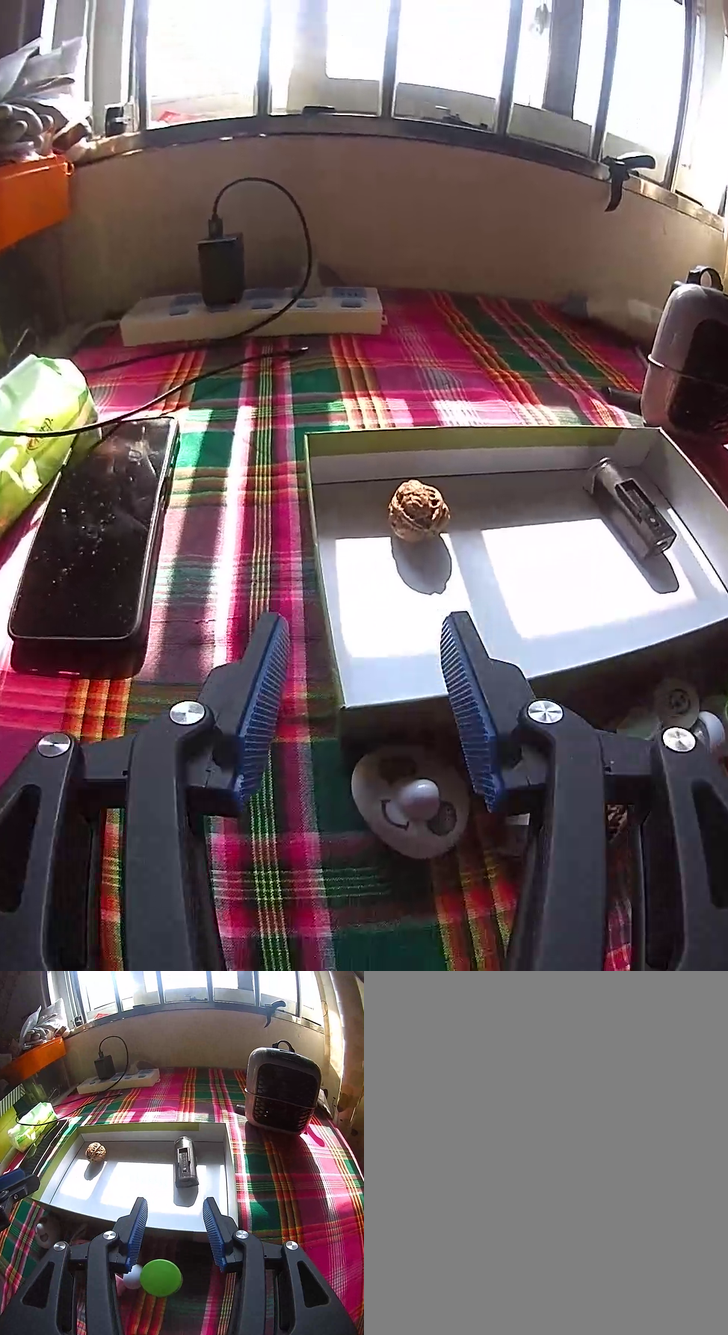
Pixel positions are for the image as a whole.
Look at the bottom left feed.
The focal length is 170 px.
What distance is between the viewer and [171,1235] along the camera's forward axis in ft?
0.465

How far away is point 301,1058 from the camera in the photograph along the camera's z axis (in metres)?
0.172

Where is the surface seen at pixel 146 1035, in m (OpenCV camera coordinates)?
(-0.103, -0.365, 0.435)

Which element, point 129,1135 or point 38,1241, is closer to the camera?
point 38,1241

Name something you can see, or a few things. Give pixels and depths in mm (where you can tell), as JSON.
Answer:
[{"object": "dark metal cylinder", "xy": [185, 1161], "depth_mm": 202}, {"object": "brown walnut", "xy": [96, 1152], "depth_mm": 221}, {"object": "green cap", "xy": [161, 1277], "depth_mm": 109}, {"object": "shallow white box", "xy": [146, 1220]}, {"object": "small heater", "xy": [281, 1089], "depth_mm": 204}]

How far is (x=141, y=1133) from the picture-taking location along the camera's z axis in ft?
0.824

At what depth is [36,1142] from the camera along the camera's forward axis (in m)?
0.281

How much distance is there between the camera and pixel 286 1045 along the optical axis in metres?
0.383

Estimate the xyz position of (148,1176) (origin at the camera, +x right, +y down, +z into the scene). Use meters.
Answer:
(-0.043, 0.030, 0.215)

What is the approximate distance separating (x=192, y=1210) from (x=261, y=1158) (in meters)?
0.125

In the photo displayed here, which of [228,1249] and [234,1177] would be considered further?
[234,1177]

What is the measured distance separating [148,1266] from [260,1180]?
0.162m

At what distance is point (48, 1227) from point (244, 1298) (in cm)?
21.8

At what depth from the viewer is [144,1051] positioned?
47.4cm

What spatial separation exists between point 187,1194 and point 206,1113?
170mm

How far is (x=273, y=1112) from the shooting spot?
0.232 m

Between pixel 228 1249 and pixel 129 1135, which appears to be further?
pixel 129 1135

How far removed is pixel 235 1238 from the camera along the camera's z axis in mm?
75
